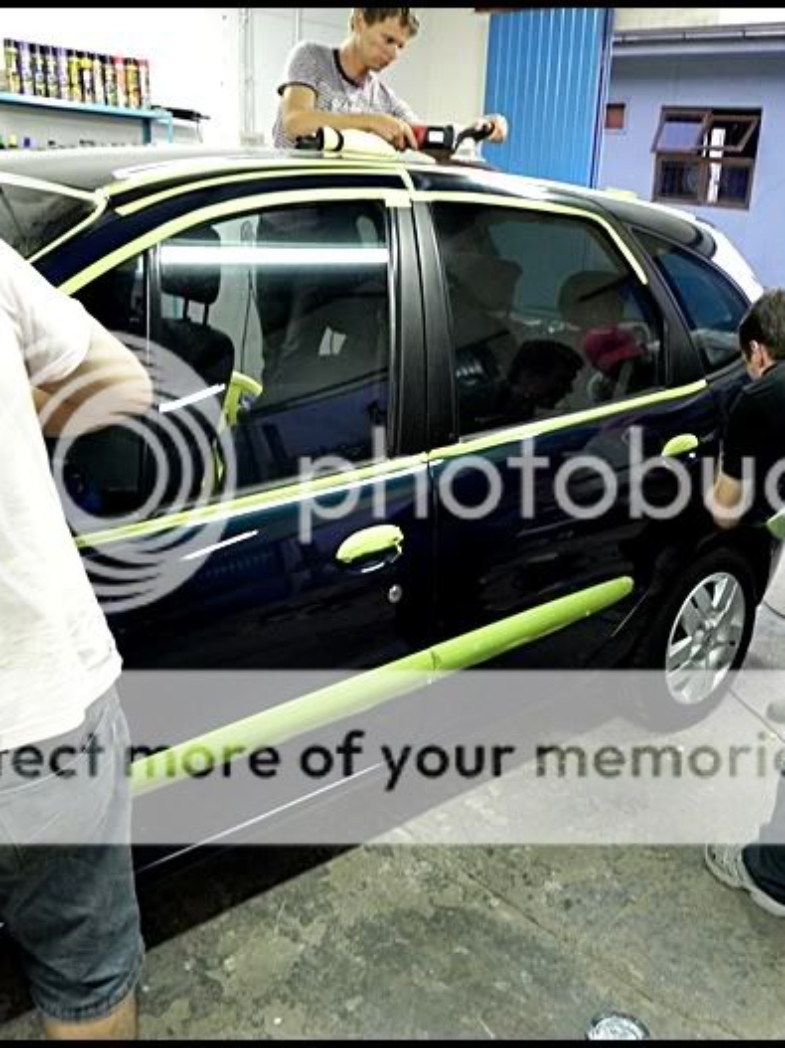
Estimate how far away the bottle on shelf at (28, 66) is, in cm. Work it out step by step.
Endpoints: (28, 42), (28, 94)
True size ≈ 26.3 cm
Apparent size = 94 - 42 = 52 px
Focal length ≈ 940 px
Depth = focal length * true size / apparent size = 940 * 26.3 / 52 = 475.4 cm
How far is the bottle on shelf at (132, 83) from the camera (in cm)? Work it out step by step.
Endpoints: (131, 58), (133, 108)
True size ≈ 27.3 cm
Apparent size = sqrt((133 - 131)^2 + (108 - 58)^2) = 50 px
Depth = focal length * true size / apparent size = 940 * 27.3 / 50 = 513.2 cm
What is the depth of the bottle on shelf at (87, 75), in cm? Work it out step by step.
Endpoints: (87, 53), (89, 102)
True size ≈ 26.3 cm
Apparent size = sqrt((89 - 87)^2 + (102 - 53)^2) = 49 px
Depth = focal length * true size / apparent size = 940 * 26.3 / 49 = 504.5 cm
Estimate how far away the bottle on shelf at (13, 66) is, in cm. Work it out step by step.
Endpoints: (14, 39), (15, 92)
True size ≈ 27.1 cm
Apparent size = sqrt((15 - 14)^2 + (92 - 39)^2) = 53 px
Depth = focal length * true size / apparent size = 940 * 27.1 / 53 = 480.6 cm
